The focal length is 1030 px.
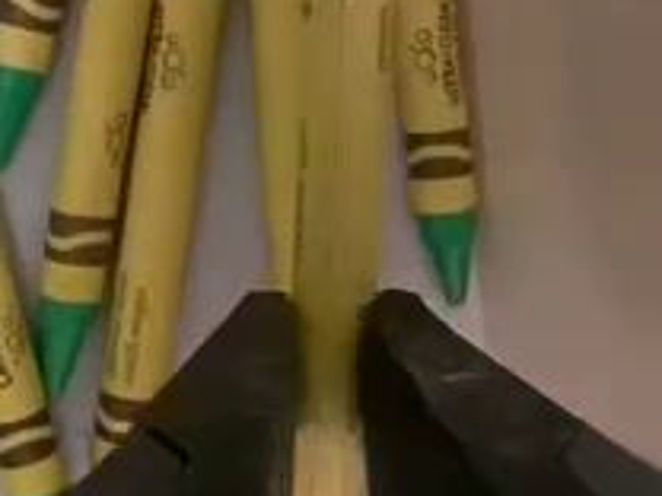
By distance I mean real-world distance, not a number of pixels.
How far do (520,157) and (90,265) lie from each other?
55 millimetres

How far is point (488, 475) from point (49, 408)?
3.12 inches

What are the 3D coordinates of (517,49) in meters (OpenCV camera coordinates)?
(0.022, -0.024, 0.122)

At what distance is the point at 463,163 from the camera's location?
13.8 cm

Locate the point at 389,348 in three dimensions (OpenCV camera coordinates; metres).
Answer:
(0.005, 0.009, 0.092)

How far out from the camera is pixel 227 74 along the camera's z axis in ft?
0.441

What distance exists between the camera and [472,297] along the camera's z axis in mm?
145

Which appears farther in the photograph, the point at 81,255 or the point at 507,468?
the point at 81,255

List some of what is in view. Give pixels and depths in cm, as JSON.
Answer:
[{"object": "yellow wrapper", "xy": [345, 214], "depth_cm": 9.9}]

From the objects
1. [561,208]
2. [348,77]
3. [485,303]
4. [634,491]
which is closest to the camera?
[634,491]

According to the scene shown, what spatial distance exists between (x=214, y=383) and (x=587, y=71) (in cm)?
5.4

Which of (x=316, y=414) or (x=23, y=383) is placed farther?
(x=23, y=383)

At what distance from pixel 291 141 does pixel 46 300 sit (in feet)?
0.122

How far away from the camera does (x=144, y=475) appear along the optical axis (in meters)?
0.068

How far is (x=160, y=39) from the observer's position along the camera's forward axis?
127 millimetres

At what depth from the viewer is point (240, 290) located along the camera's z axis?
0.140 meters

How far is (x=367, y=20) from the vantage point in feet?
0.307

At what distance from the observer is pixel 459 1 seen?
0.441 ft
